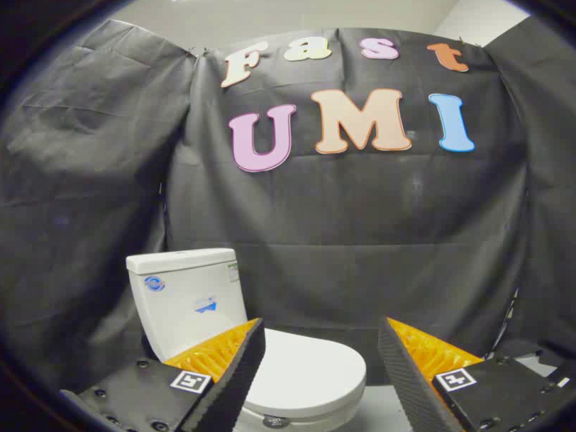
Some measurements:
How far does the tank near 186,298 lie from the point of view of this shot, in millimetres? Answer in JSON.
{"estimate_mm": 547}
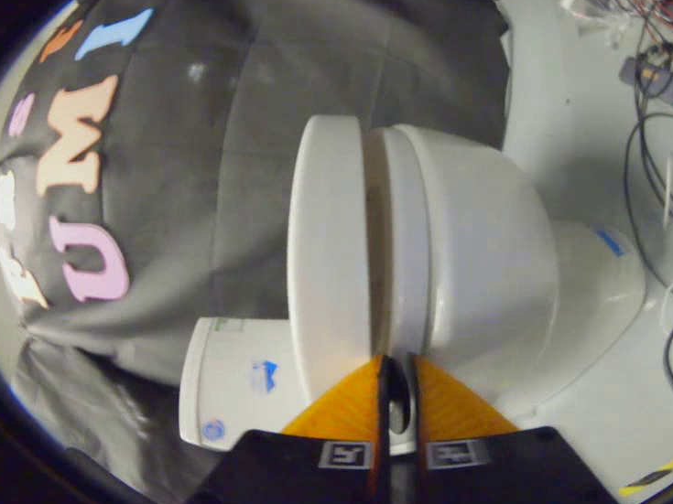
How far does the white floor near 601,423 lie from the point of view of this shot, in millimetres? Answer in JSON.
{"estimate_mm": 249}
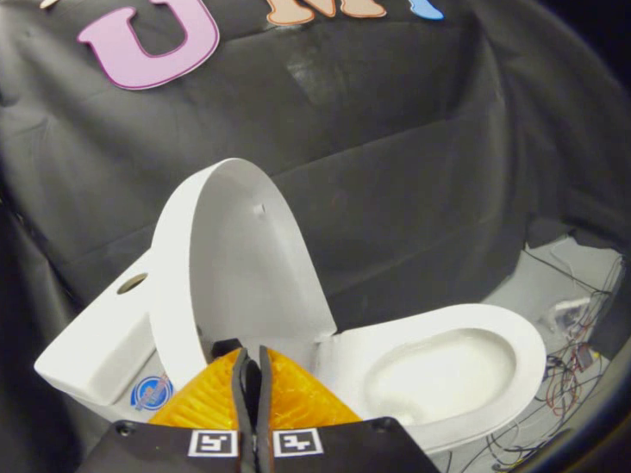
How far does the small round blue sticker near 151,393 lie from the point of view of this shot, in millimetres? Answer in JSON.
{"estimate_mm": 173}
